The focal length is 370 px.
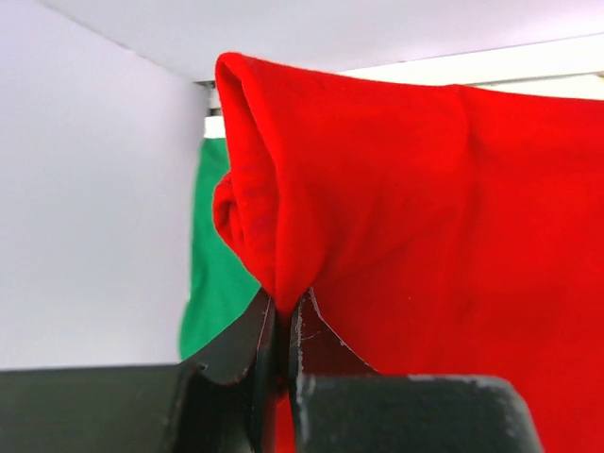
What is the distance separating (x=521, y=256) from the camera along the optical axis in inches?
7.32

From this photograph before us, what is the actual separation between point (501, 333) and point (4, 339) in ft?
1.093

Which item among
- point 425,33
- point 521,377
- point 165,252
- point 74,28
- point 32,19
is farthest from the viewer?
point 165,252

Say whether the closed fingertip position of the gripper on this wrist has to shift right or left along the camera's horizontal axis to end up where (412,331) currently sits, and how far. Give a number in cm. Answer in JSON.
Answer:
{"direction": "right", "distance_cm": 5.7}

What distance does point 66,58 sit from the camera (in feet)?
0.943

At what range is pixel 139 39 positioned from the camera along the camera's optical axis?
12.00 inches

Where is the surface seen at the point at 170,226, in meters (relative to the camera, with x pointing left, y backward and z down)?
(0.143, -0.380, -0.003)

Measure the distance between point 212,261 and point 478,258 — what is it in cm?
22.2

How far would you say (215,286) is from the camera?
1.064 ft

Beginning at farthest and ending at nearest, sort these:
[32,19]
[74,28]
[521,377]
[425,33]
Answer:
[74,28] → [32,19] → [425,33] → [521,377]

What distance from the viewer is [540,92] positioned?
22.1 cm

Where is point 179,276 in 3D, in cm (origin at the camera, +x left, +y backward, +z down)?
(13.7, -39.0, 4.9)

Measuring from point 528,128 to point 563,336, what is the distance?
0.351 ft

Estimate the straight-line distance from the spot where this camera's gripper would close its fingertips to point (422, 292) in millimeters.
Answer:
68

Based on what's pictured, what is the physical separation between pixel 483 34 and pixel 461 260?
146 mm

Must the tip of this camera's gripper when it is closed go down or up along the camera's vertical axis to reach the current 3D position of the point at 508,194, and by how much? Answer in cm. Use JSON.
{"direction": "up", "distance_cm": 4.3}

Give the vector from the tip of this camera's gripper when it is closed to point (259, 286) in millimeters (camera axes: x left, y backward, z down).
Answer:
(31, -148, 21)

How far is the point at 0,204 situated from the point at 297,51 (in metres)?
0.246

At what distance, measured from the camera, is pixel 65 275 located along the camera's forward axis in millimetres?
300

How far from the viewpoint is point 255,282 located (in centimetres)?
29.9

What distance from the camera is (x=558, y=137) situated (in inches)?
7.54

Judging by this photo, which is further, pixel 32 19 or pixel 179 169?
pixel 179 169

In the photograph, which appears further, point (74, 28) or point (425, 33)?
point (74, 28)

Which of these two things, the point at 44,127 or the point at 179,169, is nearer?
the point at 44,127

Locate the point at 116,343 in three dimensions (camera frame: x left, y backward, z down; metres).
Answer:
(0.180, -0.343, 0.108)

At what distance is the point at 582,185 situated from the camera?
18.9 cm

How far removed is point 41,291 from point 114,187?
103 mm
